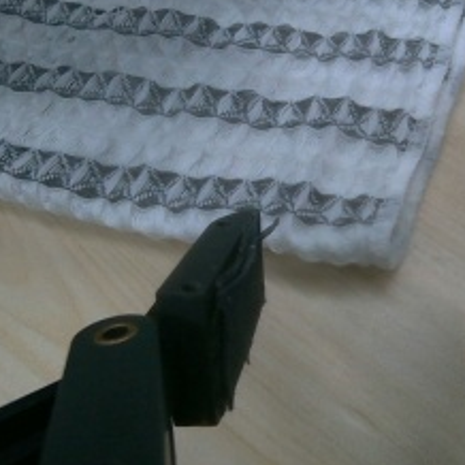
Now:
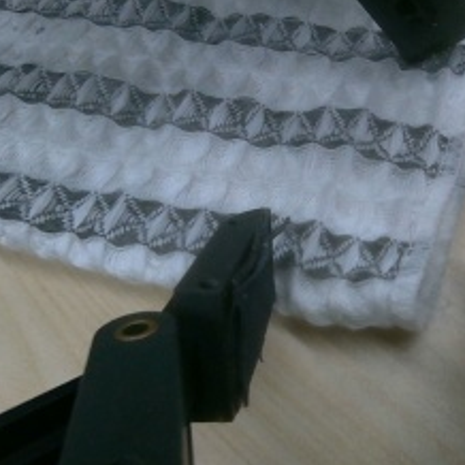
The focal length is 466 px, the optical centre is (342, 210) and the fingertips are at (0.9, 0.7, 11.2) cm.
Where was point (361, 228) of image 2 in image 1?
[344, 189]
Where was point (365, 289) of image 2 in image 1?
[348, 232]
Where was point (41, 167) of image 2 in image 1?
[77, 147]
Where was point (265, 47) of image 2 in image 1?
[263, 50]
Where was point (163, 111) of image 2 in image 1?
[178, 102]
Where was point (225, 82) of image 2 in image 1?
[229, 78]
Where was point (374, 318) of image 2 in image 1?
[354, 256]
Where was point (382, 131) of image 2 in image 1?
[361, 115]
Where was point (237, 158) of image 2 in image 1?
[241, 138]
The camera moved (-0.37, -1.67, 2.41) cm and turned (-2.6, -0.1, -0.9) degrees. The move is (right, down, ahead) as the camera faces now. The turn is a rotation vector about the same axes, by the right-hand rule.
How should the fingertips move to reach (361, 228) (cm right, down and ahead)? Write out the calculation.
In image 1: (344, 189)
Lens distortion: small
Corrected for the turn = (344, 189) rotated by (2.6, 0.1, 0.9) degrees = (345, 168)
Shift in y = 168 - 228 = -60 px
Pixels from centre = 168 - 210 = -42 px
Depth = (focal length * move down - pixels from centre * move ahead) / shift = (466 * (-1.67) - (-42) * 2.41) / (-60) = (-778.22 - (-101.22)) / (-60) = -677 / (-60) = 11.3 cm
Right of the camera = (x - centre x) * depth / focal length = (361 - 342) * 11.3 / 466 = 0.5 cm
Down from the camera = (y - centre y) * depth / focal length = (228 - 210) * 11.3 / 466 = 0.4 cm
From the fingertips = (right, down, depth) - fingertips = (0.5, 0.4, 11.3) - (0.9, 0.7, 11.2) = (-0.4, -0.3, 0.1) cm
Between the fingers? yes
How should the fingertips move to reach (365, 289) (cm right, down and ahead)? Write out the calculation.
In image 1: (348, 232)
Lens distortion: small
Corrected for the turn = (348, 232) rotated by (2.6, 0.1, 0.9) degrees = (349, 211)
Shift in y = 211 - 289 = -78 px
Pixels from centre = 211 - 210 = 1 px
Depth = (focal length * move down - pixels from centre * move ahead) / shift = (466 * (-1.67) - 1 * 2.41) / (-78) = (-778.22 - 2.41) / (-78) = -780.63 / (-78) = 10.0 cm
Right of the camera = (x - centre x) * depth / focal length = (365 - 342) * 10.0 / 466 = 0.5 cm
Down from the camera = (y - centre y) * depth / focal length = (289 - 210) * 10.0 / 466 = 1.7 cm
From the fingertips = (right, down, depth) - fingertips = (0.5, 1.7, 10.0) - (0.9, 0.7, 11.2) = (-0.4, 1.0, -1.2) cm
Between the fingers? yes
